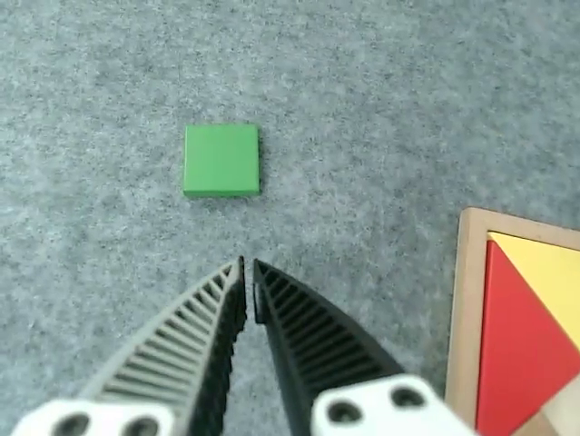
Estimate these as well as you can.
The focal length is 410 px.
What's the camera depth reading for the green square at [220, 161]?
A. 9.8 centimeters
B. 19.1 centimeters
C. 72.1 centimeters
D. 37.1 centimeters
B
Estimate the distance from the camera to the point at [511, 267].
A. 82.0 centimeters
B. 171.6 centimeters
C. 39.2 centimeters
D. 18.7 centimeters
D
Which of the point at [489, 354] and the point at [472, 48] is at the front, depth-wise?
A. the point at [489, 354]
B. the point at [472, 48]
A
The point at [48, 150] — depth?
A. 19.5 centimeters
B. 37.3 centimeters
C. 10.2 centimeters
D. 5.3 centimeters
A
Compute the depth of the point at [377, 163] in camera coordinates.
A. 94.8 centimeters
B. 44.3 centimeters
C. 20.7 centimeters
C
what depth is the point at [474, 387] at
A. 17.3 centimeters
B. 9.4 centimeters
A
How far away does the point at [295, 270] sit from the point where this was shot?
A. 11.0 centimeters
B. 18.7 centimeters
B
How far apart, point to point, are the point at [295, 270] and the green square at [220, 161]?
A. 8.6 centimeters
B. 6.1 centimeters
B
